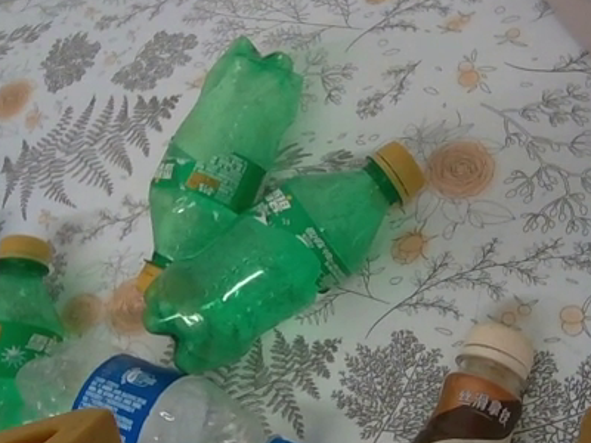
Q1. If the image were flipped so that up becomes down, which side of the green bottle at pixel (306, 237) would the beige cap at pixel (497, 343) be on, right or left?
A1. right

Q2. If the left and right halves of the photo were swapped, would the beige cap at pixel (497, 343) end up in the right half?
A2. no

Q3. A scan reads the image's pixels row by row starting from the bottom. Which does it reach first, the green bottle at pixel (306, 237) or the beige cap at pixel (497, 343)?
A3. the beige cap

